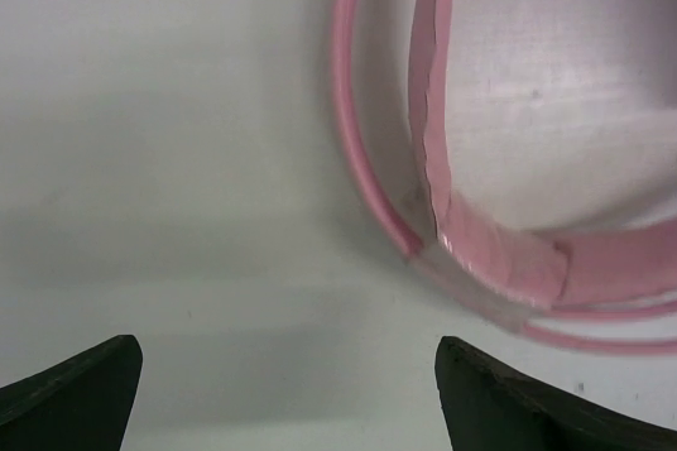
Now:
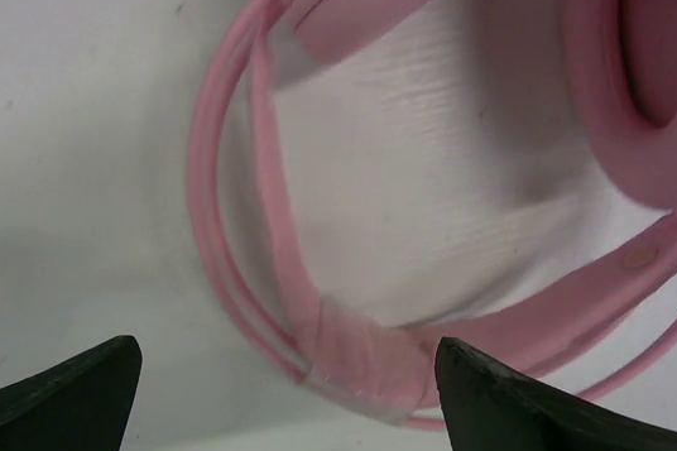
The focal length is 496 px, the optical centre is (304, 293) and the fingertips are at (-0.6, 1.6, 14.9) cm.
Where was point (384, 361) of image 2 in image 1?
[514, 254]
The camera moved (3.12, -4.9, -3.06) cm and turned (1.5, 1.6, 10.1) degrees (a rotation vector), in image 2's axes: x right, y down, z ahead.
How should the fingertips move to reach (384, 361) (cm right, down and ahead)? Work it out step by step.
In image 1: (514, 254)
Lens distortion: small
Without the rotation = (514, 254) rotated by (-1.5, -1.6, -10.1) degrees = (489, 233)
Parallax in y = 233 - 361 = -128 px
Pixels from centre = 233 - 293 = -60 px
Depth = (focal length * move down - pixels from centre * move ahead) / parallax = (496 * (-4.9) - (-60) * (-3.06)) / (-128) = (-2430.4 - 183.6) / (-128) = -2614 / (-128) = 20.4 cm
Right of the camera = (x - centre x) * depth / focal length = (384 - 304) * 20.4 / 496 = 3.3 cm
Down from the camera = (y - centre y) * depth / focal length = (361 - 293) * 20.4 / 496 = 2.8 cm
From the fingertips = (right, down, depth) - fingertips = (3.3, 2.8, 20.4) - (-0.6, 1.6, 14.9) = (3.9, 1.2, 5.5) cm
Would the fingertips close on that exact spot? no
